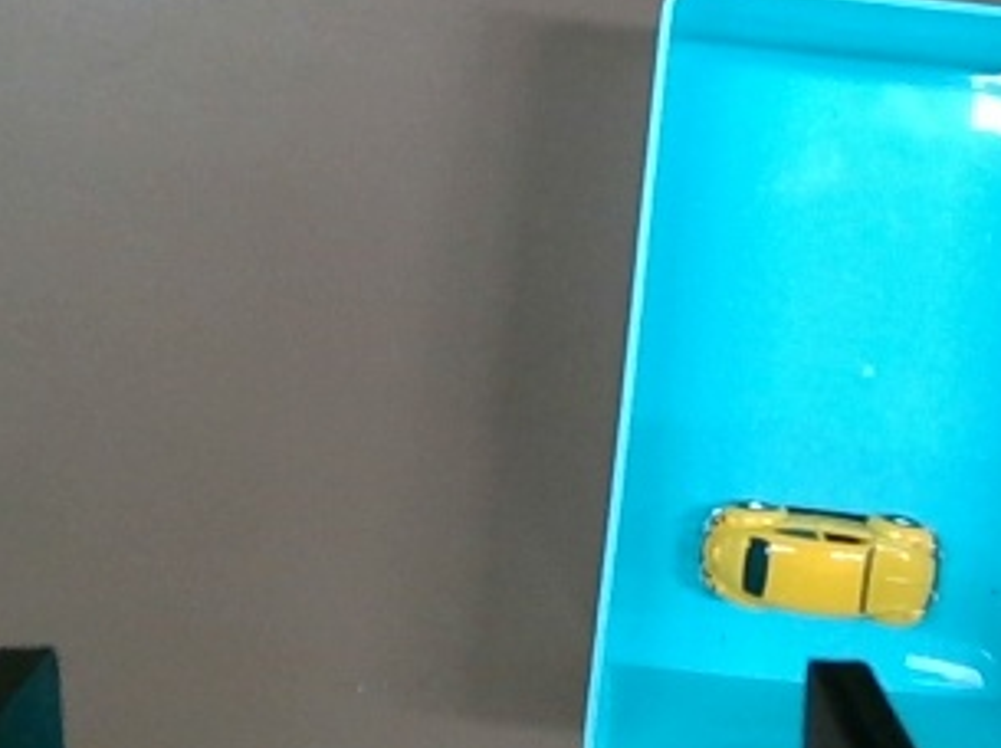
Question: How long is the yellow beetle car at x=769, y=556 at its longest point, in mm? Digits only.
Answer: 106

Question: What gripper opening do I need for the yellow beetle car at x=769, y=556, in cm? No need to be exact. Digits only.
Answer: 4

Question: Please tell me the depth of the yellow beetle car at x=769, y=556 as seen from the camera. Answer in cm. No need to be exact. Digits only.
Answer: 57

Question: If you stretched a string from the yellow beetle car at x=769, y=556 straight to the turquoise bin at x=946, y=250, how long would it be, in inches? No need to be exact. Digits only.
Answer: 6

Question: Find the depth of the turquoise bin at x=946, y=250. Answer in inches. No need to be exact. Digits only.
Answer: 23

